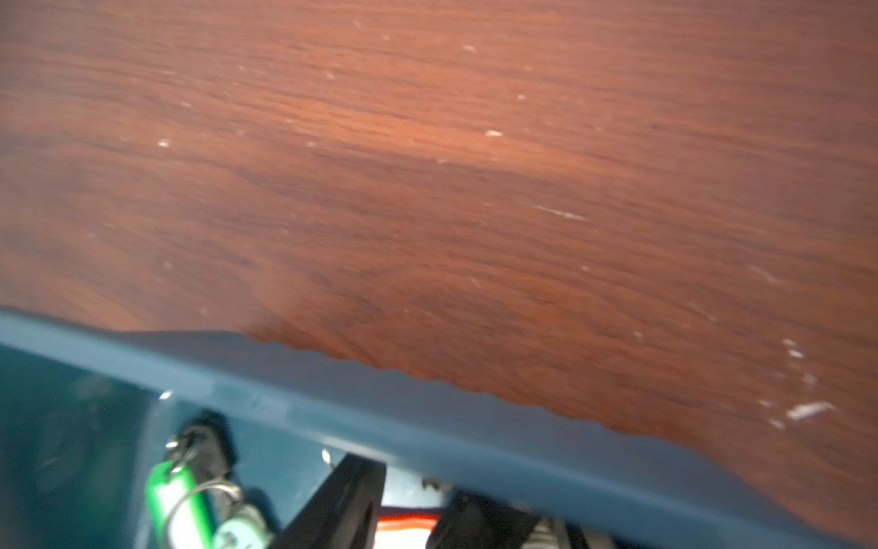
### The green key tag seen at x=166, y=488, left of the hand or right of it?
left

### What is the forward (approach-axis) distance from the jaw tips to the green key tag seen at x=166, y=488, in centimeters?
0.8 centimeters

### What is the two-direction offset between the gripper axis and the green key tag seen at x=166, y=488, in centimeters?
left 11.0 centimeters, down 3.2 centimeters

